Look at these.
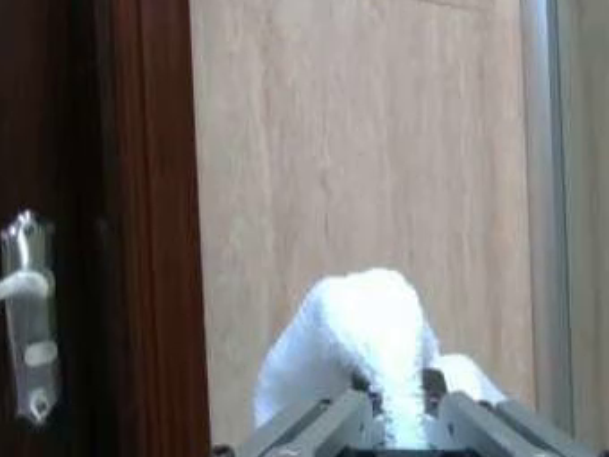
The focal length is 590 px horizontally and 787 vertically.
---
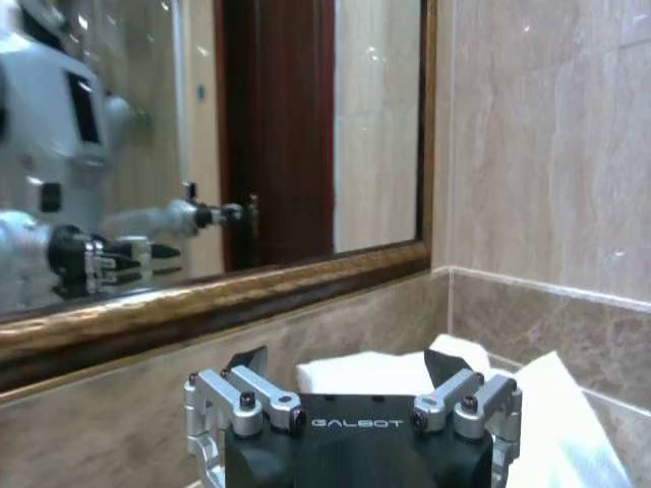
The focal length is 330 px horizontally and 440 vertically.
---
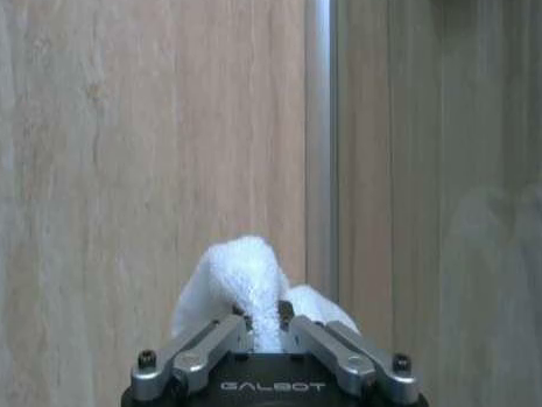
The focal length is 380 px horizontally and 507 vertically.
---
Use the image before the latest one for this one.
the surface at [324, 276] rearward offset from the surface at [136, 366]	138 mm.
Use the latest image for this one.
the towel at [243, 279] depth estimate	186 mm.
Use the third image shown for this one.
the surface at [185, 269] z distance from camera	419 mm.
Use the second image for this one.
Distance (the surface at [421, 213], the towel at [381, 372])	261 mm.
